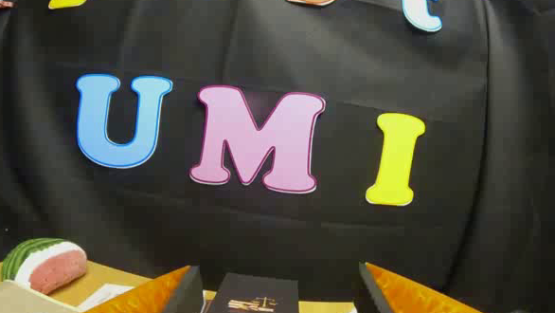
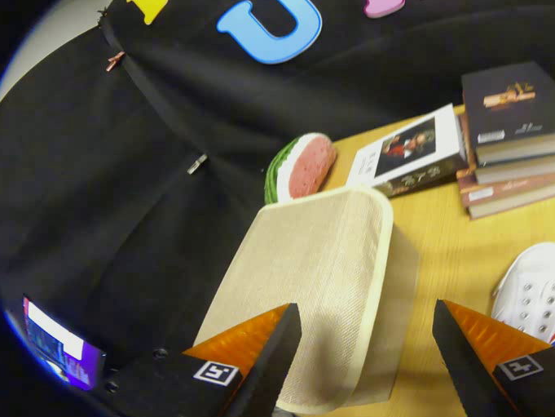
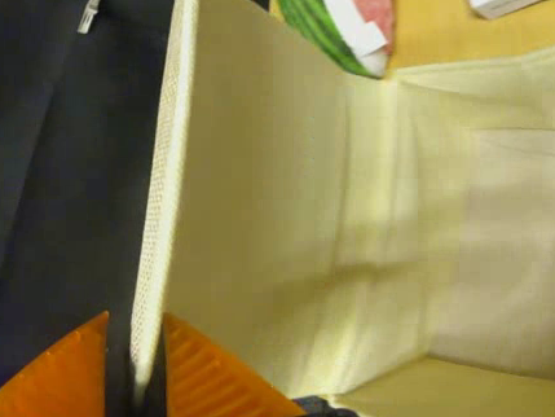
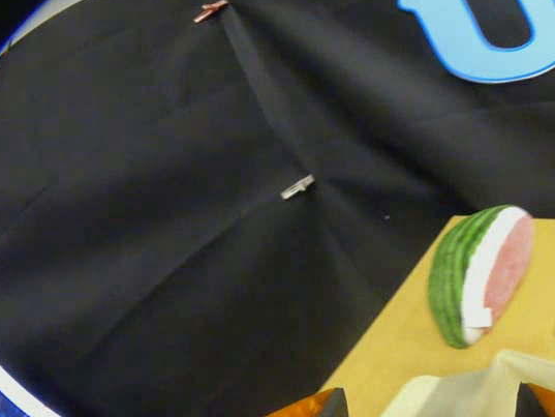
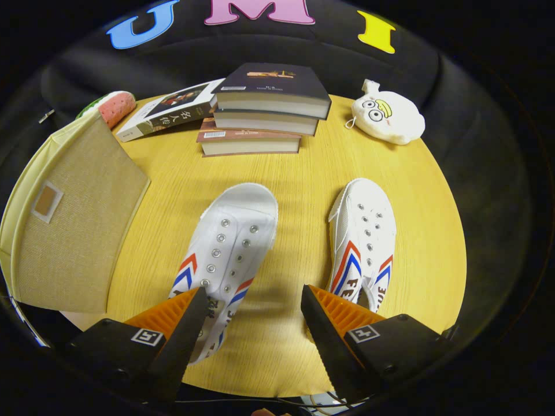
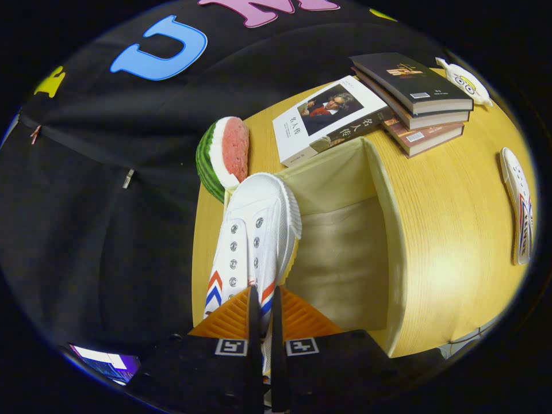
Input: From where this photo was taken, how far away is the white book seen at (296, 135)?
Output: 40.0 centimeters
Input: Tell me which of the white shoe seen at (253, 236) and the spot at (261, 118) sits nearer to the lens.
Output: The white shoe seen at (253, 236)
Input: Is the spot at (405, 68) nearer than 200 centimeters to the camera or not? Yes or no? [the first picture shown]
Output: Yes
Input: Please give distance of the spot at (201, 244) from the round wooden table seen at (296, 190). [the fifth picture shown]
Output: 16.1 centimeters
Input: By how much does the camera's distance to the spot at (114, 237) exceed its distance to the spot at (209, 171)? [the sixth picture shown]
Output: 16.2 centimeters
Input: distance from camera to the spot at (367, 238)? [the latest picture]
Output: 29.3 centimeters
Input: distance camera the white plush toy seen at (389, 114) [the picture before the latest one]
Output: 30.4 centimeters
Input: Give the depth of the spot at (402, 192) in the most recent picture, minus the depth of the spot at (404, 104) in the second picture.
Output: -40.3 centimeters
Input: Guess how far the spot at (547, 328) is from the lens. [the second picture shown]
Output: 12.9 centimeters
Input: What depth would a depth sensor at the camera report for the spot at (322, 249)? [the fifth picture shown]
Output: 23.2 centimeters
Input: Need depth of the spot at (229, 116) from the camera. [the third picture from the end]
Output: 91.5 centimeters
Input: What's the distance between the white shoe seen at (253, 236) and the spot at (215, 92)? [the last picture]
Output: 67.5 centimeters
